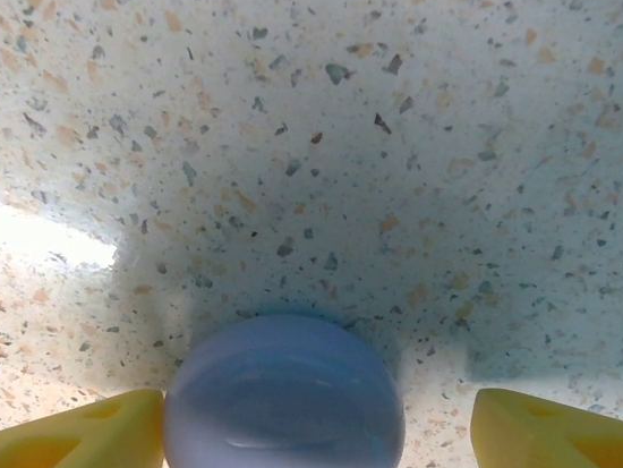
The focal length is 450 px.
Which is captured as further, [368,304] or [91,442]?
[368,304]

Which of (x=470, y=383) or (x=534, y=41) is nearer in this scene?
(x=534, y=41)

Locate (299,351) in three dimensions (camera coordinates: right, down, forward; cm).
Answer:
(-0.2, 2.1, 8.0)

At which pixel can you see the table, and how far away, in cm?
(310, 105), 8.0 cm

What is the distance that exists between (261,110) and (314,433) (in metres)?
0.059

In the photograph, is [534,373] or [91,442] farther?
[534,373]

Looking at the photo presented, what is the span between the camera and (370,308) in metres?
0.094

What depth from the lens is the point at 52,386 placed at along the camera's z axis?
0.100 m

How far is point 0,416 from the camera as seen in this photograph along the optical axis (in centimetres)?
10.3

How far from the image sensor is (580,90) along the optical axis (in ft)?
0.260

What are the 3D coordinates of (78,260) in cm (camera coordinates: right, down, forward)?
(-4.7, 0.5, 8.9)

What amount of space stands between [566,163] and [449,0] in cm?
3.7

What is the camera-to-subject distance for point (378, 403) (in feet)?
0.264

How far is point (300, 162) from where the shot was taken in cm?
8.3

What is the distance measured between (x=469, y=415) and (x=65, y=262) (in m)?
0.097

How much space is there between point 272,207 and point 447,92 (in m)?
0.038

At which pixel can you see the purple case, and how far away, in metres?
[284, 415], 0.078 metres

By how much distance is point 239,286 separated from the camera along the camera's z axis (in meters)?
0.092

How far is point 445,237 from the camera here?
0.290 feet
